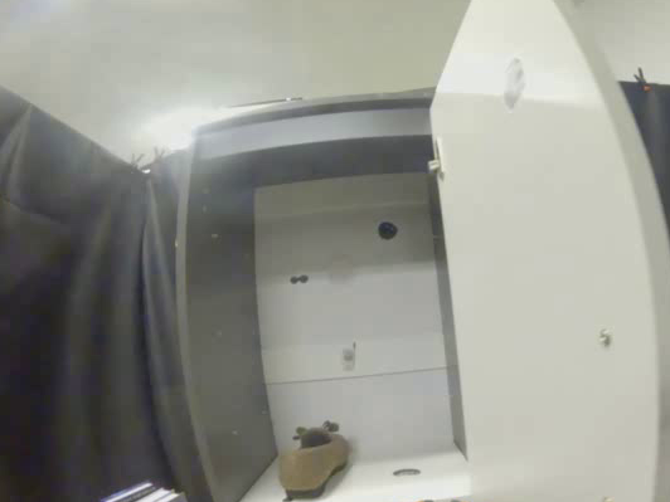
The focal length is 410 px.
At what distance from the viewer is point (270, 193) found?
2.812ft

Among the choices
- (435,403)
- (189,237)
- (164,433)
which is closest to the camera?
(189,237)

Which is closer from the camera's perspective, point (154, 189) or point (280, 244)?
point (280, 244)

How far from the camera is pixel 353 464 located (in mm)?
601

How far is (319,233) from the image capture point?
32.63 inches

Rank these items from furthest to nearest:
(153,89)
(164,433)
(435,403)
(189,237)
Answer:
(153,89)
(164,433)
(435,403)
(189,237)

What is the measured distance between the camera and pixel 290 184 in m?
0.856

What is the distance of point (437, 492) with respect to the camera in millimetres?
439

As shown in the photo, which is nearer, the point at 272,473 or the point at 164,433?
the point at 272,473

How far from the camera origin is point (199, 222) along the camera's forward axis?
0.561 meters

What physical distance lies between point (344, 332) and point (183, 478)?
2.326 feet

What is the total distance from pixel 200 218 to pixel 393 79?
2.714 feet

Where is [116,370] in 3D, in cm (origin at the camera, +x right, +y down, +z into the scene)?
(-59.3, 30.4, 93.6)

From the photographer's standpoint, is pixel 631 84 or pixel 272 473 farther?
pixel 631 84

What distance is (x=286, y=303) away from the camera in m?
0.793

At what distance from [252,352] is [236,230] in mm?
248

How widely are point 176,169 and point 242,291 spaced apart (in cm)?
66.4

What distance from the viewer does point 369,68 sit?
3.724ft

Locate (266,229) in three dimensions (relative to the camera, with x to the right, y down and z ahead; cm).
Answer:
(-14.0, -5.3, 83.7)

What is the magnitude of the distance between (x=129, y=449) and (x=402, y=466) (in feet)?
2.472

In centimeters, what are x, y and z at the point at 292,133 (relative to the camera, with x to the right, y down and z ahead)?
(-7.0, -20.0, 59.2)

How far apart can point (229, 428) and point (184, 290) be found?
9.16 inches

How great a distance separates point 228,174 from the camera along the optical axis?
0.692m
